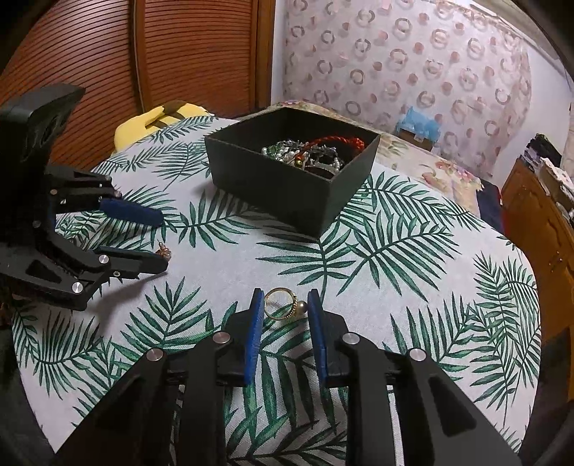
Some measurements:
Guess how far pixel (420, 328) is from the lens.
12.6 cm
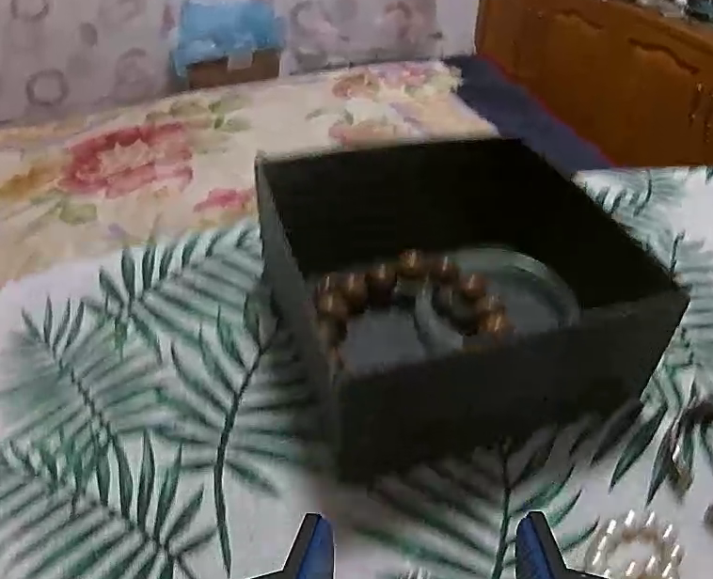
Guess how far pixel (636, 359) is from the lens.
18.7 cm
